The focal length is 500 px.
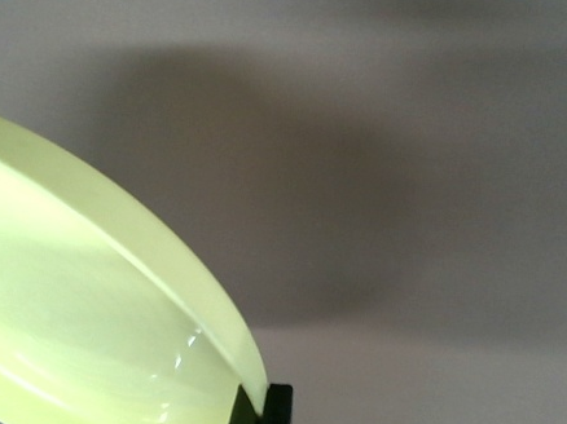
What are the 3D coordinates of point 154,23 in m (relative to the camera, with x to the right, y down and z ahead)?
(-0.063, -0.092, 0.251)

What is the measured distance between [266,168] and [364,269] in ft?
0.276

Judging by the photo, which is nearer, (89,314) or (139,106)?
(89,314)

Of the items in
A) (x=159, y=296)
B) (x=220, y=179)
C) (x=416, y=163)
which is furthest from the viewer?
(x=220, y=179)

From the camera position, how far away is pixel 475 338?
30.5 cm

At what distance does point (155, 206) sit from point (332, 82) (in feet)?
0.431

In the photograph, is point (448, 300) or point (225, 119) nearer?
point (225, 119)

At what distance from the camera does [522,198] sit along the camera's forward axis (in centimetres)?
25.4

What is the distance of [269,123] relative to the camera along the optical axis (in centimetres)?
26.3

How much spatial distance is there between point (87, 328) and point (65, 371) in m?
0.035

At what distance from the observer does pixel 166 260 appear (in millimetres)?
118

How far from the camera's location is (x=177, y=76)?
26.2 cm

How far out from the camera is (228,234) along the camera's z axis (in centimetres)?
30.5

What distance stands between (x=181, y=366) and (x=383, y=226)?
0.145 m

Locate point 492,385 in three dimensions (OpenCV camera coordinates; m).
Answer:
(0.139, 0.116, 0.322)

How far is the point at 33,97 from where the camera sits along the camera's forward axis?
286 millimetres

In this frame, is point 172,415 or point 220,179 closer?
point 172,415

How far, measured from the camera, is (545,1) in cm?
20.9

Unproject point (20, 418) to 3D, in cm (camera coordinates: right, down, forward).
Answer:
(-10.8, 8.4, 20.3)

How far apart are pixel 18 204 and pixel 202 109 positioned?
0.443ft

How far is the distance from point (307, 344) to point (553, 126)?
0.201 m

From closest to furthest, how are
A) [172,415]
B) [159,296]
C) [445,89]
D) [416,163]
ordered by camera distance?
1. [159,296]
2. [172,415]
3. [445,89]
4. [416,163]

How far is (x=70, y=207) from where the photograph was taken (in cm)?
10.8
